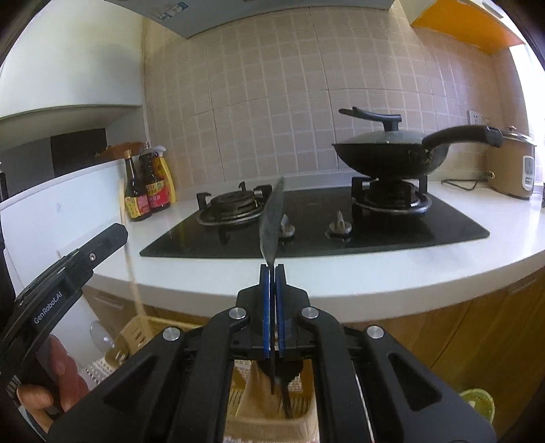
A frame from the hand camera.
From this vantage point, how far off is the white curved countertop located at (x=375, y=273)?
24.3 cm
From this vantage point, how far off is the spot at (x=278, y=76)?
63.7 cm
From this vantage point, how far off is the spot at (x=138, y=202)?
64.8 cm
From this vantage point, how far off is the spot at (x=154, y=102)?
74.2 cm
From this vantage point, how far off is the spot at (x=418, y=158)?
31.3 cm
